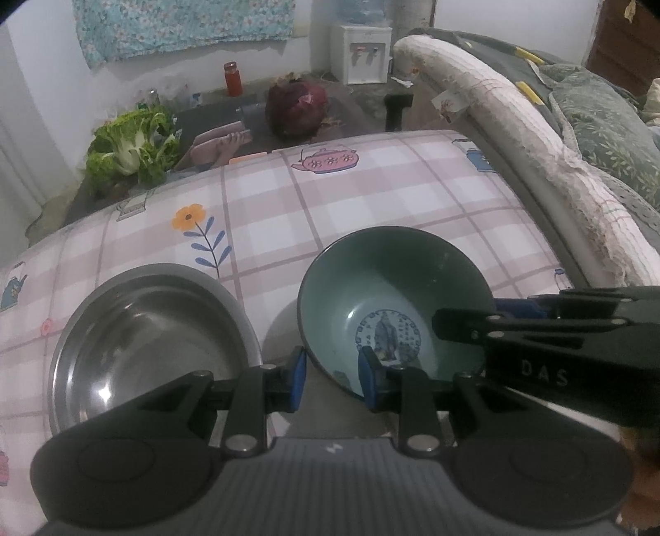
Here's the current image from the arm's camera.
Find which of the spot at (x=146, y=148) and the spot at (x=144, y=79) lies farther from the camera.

the spot at (x=144, y=79)

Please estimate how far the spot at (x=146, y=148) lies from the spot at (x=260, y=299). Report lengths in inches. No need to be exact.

approx. 12 inches

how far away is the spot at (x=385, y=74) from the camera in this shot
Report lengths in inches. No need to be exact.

approx. 57 inches

